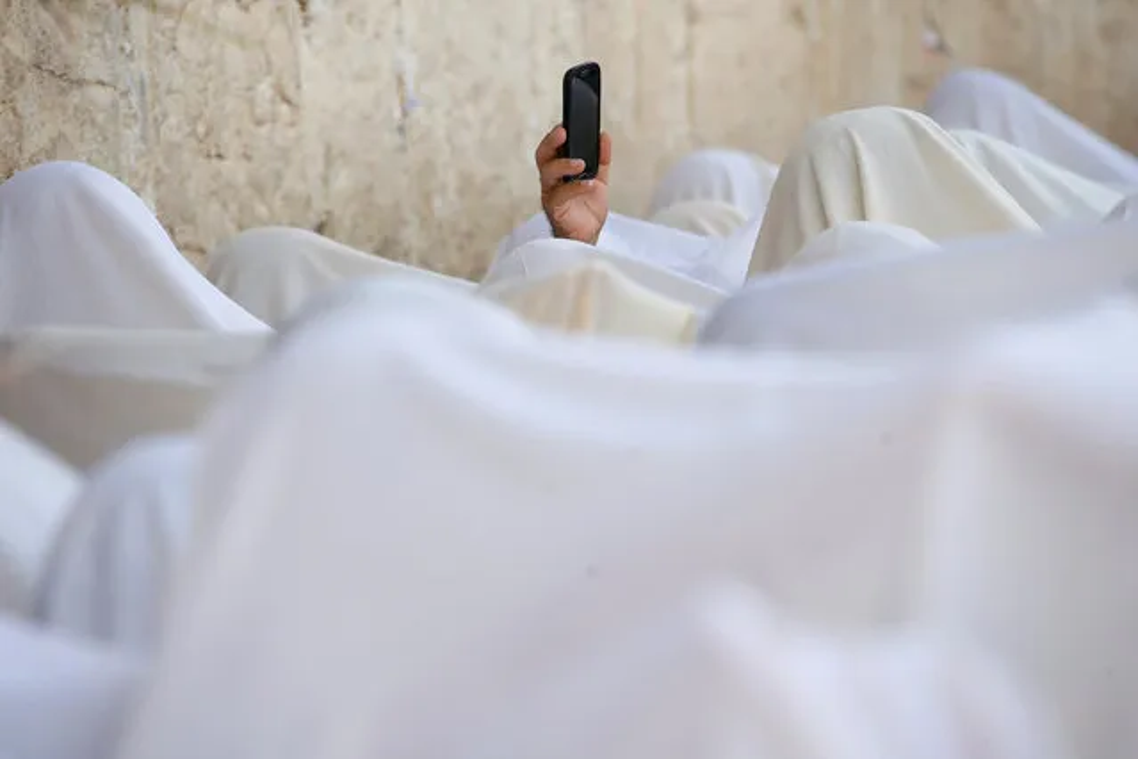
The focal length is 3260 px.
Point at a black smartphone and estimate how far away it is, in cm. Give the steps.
Pixel: (581, 118)
Edge pixels: (581, 65), (583, 179)
Span in the image = √((583 - 581)² + (179 - 65)²) = 114 px
Physical span ≈ 12.0 cm
Depth = focal length · physical span / span in the image = 3260 · 12.0 / 114 = 343.2 cm
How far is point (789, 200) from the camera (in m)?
3.67
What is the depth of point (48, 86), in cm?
408.3
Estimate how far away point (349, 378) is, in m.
1.81
